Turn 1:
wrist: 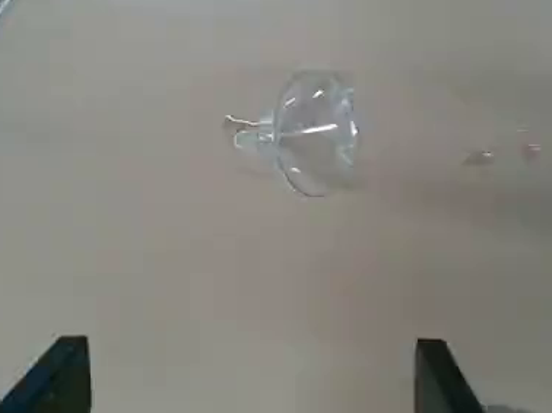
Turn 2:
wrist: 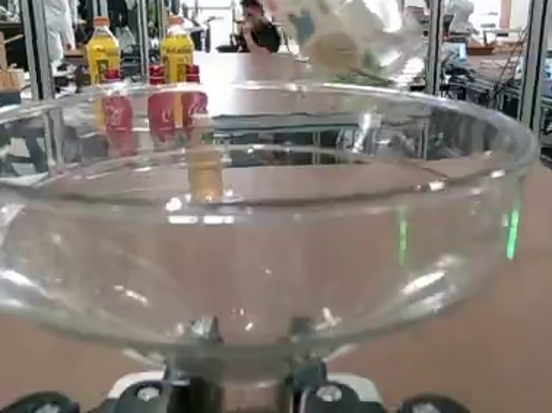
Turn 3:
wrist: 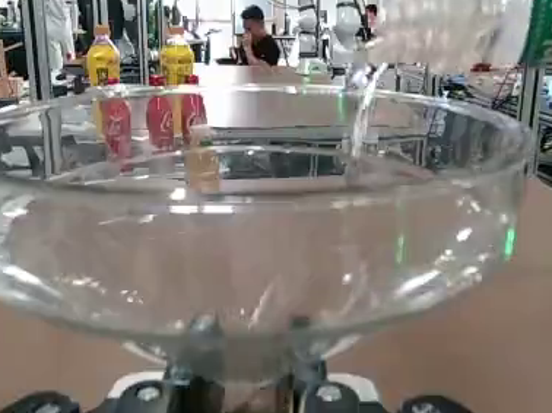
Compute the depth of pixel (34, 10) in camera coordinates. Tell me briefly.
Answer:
Estimated at 1474 mm.
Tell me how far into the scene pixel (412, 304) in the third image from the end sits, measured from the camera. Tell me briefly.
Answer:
Pixel (412, 304) in the third image from the end sits about 586 mm away.
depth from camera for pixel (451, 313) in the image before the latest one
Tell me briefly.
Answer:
The camera is 745 mm from pixel (451, 313) in the image before the latest one.
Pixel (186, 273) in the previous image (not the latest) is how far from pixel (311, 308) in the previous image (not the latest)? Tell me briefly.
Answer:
Estimated: 20 mm.
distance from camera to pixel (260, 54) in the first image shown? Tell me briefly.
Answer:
531 mm from the camera.
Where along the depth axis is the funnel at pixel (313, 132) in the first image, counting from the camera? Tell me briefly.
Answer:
Somewhere near 546 mm.
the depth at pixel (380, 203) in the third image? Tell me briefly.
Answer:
Its depth is about 86 mm.
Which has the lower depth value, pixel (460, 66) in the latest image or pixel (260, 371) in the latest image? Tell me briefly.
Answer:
pixel (260, 371) in the latest image
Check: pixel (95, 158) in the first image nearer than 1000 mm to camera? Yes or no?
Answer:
Yes
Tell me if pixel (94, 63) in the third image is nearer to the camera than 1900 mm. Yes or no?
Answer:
Yes
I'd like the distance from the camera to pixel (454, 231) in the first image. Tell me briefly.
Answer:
Somewhere near 553 mm.
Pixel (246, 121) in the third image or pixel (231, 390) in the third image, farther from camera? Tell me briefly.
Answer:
Pixel (246, 121) in the third image is more distant.
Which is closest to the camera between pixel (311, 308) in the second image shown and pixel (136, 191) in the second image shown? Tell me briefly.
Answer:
Pixel (311, 308) in the second image shown is the nearer one.
